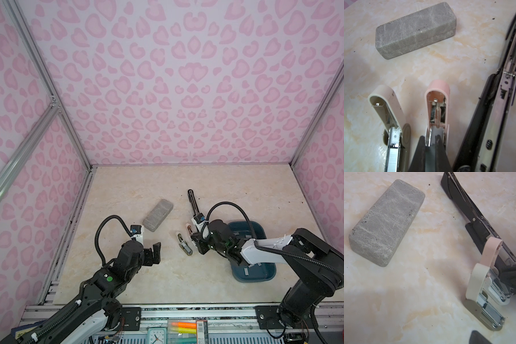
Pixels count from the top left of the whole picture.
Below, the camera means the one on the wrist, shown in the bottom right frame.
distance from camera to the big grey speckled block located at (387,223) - 0.20m.
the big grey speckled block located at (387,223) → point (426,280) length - 0.11m.
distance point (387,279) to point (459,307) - 0.12m.
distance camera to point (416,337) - 0.18m.
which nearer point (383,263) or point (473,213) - Point (383,263).
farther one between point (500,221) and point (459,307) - Point (500,221).
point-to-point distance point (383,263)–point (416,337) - 0.11m.
